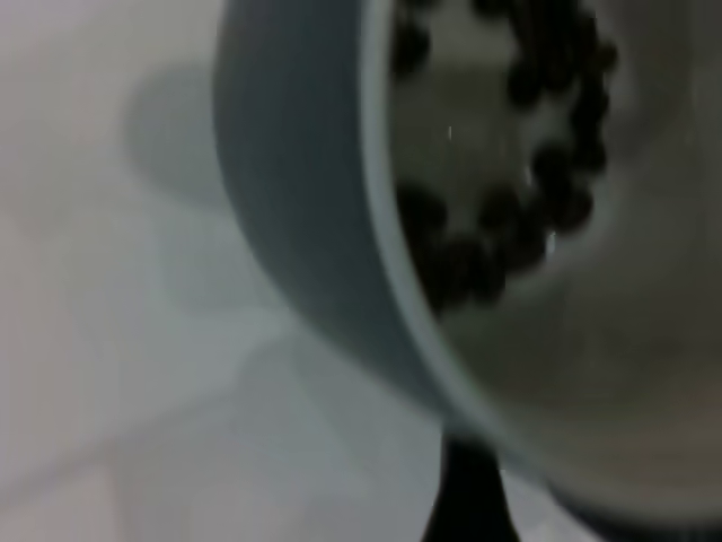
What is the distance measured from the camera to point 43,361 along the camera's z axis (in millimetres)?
139

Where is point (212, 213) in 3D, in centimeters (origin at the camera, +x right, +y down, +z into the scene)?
(-2.9, -1.3, 14.2)

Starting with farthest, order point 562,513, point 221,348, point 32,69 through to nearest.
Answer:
point 562,513
point 221,348
point 32,69

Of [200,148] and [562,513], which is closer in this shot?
[200,148]

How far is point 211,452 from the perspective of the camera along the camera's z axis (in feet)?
0.502

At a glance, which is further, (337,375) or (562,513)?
(562,513)

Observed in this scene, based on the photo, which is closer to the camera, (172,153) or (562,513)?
(172,153)

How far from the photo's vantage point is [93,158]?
0.437 ft

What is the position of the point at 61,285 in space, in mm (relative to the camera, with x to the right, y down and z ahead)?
(-58, 2, 137)

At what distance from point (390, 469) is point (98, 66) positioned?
0.109 m

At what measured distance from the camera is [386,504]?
168mm

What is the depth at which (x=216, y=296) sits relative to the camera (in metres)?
0.145

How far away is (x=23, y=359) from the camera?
0.452 feet

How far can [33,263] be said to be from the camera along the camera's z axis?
0.441ft

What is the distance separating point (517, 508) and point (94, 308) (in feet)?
0.381

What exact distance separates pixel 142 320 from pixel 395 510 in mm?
77

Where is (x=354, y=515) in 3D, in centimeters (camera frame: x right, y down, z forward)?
(0.0, 5.8, 16.7)

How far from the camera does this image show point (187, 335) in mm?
146

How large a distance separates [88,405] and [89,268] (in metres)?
0.029

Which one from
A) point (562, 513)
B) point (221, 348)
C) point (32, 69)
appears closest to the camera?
point (32, 69)

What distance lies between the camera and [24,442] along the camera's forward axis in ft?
0.464

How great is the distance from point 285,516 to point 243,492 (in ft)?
0.041

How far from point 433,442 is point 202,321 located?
0.211 ft
